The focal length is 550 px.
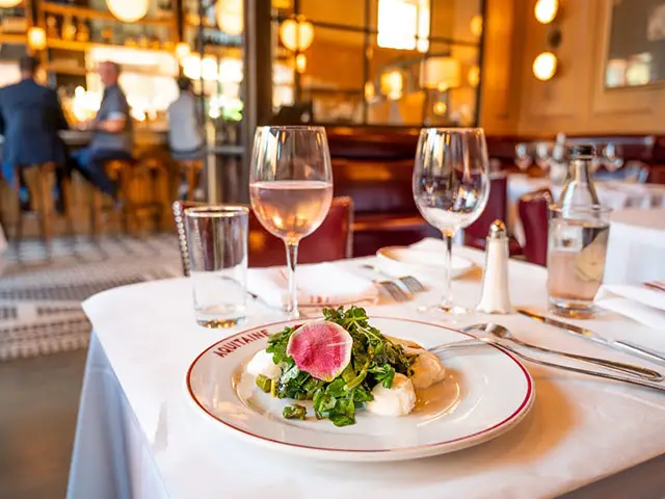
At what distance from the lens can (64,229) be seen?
6012mm

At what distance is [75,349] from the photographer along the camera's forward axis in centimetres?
258

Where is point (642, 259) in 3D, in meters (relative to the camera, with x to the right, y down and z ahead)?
(0.75, 0.02, 1.34)

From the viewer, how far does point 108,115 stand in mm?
5676

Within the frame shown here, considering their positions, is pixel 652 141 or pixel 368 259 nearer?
pixel 368 259

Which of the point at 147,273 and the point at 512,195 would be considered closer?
the point at 512,195

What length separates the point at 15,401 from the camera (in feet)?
6.72

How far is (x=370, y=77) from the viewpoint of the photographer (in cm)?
712

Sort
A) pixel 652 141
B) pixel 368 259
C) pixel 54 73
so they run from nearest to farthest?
pixel 368 259 → pixel 652 141 → pixel 54 73

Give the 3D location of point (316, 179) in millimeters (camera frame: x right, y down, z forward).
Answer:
(-20, -89, 698)

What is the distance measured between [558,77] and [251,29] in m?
5.12

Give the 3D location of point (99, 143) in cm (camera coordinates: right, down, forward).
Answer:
(-234, -106, 555)

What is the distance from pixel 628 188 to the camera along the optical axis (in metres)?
2.98

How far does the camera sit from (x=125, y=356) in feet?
1.94

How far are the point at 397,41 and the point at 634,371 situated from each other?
6.86 m

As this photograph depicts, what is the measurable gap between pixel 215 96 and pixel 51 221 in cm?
248

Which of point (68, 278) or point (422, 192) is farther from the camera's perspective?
point (68, 278)

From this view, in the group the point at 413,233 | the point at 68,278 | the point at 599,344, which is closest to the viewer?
the point at 599,344

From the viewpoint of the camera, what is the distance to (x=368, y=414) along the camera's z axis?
420 mm

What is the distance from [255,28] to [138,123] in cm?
413

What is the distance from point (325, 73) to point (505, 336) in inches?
303

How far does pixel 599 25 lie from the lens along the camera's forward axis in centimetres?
694

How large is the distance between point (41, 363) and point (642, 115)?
676 cm
